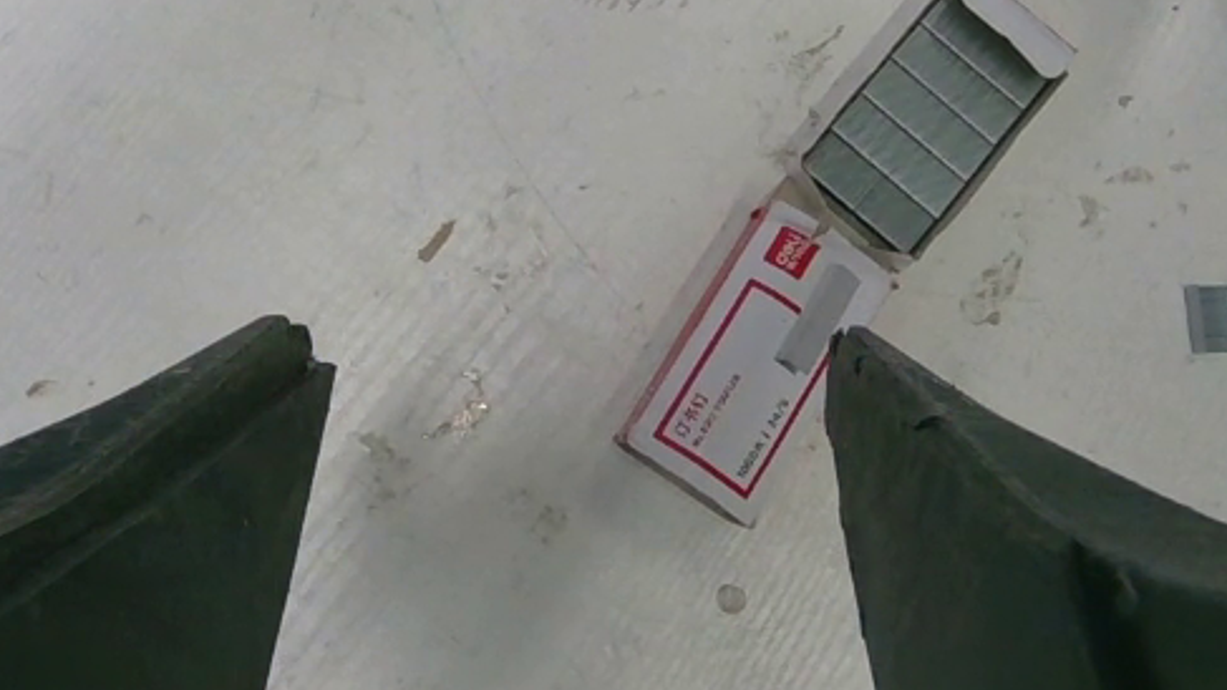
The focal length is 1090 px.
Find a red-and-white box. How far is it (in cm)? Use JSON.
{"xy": [799, 288], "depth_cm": 25.0}
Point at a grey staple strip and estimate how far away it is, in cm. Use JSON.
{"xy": [1220, 333], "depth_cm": 28.0}
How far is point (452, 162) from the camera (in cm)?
27.0
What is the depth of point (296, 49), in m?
0.272
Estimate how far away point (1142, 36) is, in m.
0.294
